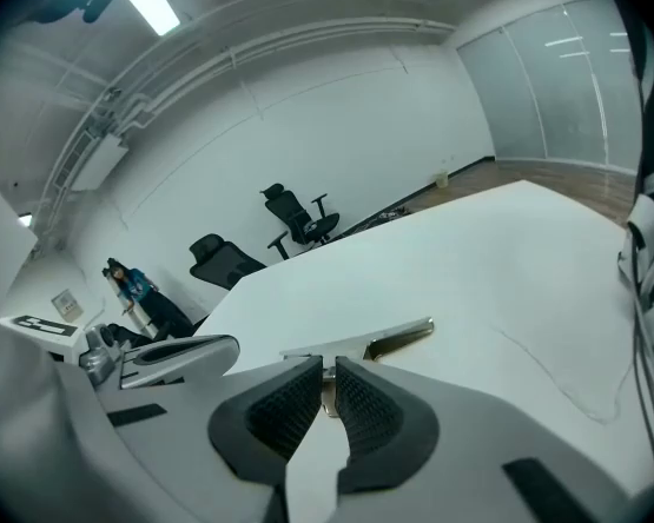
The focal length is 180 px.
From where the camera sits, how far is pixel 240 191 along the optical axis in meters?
2.061

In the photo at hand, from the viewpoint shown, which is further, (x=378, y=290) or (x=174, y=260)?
(x=174, y=260)

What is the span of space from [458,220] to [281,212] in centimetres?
199.7

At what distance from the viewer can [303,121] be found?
1951 mm

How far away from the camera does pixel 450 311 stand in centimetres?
17.3

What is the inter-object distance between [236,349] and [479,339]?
0.238 meters

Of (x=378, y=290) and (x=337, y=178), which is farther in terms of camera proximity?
(x=337, y=178)

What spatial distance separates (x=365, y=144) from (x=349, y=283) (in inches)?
102.40

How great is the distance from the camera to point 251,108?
1734mm

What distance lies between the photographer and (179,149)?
1.644m

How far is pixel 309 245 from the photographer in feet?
8.187

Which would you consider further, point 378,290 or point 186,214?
point 186,214

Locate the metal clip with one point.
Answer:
(403,336)

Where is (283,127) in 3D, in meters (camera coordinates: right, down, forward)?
(-0.547, -1.695, 1.922)

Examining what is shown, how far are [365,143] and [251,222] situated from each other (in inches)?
75.46

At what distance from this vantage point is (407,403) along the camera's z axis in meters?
0.063

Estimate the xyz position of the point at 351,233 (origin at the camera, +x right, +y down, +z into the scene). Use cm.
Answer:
(36.8, -41.4, 262.1)

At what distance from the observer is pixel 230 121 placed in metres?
1.722
